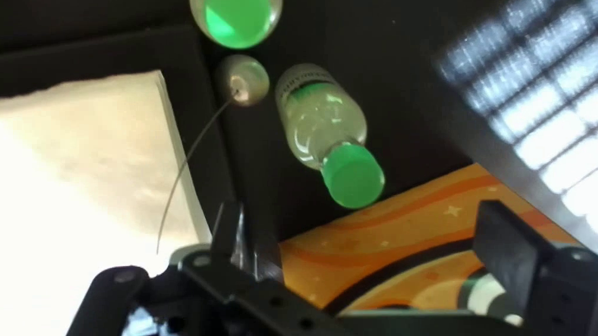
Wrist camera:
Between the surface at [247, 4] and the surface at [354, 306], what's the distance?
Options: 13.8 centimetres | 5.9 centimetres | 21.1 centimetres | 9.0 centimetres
21.1 centimetres
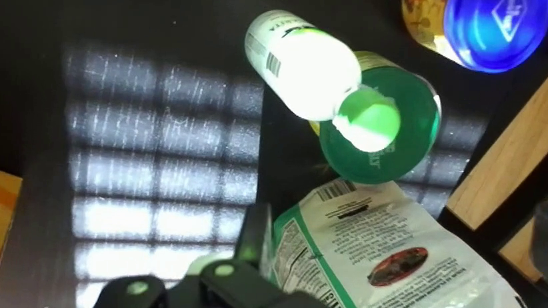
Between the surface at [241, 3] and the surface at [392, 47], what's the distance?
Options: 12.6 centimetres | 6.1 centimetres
12.6 centimetres
